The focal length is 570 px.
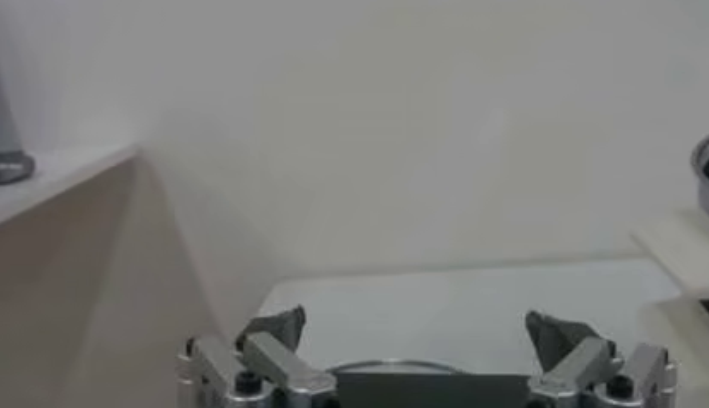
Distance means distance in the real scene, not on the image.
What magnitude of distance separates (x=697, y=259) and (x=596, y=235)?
0.424 m

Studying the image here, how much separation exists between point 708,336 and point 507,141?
389 millimetres

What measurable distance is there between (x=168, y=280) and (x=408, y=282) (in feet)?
1.142

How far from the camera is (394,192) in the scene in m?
0.709

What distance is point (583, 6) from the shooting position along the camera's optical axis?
1.962 feet

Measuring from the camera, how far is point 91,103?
752 mm

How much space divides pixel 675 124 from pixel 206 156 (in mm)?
575

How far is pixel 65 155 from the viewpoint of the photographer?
0.722 meters

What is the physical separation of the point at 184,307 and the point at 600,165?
0.596 metres

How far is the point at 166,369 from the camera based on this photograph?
871 mm

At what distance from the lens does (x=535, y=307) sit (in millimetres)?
601

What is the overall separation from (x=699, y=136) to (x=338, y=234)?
1.479ft

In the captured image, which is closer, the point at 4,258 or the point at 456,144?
the point at 456,144

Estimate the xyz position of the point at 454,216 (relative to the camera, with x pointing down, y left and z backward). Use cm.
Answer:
(1.6, -12.7, -70.4)

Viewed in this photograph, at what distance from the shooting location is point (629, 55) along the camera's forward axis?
604 millimetres

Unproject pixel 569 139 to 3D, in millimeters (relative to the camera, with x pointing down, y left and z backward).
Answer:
(-76, -255, -646)

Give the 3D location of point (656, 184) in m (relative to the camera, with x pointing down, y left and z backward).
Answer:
(-0.023, -0.359, -0.640)

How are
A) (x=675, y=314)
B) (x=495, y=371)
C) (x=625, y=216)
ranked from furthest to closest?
(x=625, y=216) > (x=495, y=371) > (x=675, y=314)

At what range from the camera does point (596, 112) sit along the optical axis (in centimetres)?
63.0

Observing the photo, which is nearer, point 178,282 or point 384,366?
point 384,366

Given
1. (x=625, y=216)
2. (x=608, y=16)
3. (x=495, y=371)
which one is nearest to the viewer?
(x=495, y=371)

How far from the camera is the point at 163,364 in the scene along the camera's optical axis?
2.849 feet

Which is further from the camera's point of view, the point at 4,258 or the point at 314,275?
the point at 4,258
